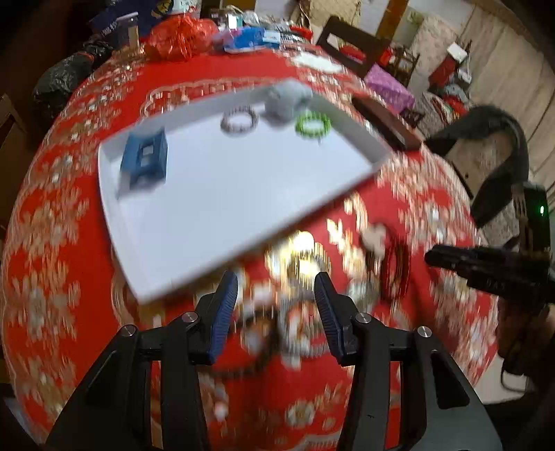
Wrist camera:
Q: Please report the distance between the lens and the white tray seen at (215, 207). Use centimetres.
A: 20.6 centimetres
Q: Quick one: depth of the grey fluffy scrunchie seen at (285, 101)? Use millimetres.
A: 260 millimetres
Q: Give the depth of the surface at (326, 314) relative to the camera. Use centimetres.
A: 9.1 centimetres
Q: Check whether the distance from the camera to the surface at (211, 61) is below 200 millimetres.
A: nope
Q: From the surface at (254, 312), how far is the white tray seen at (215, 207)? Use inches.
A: 4.2 inches
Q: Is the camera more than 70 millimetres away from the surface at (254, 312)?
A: yep
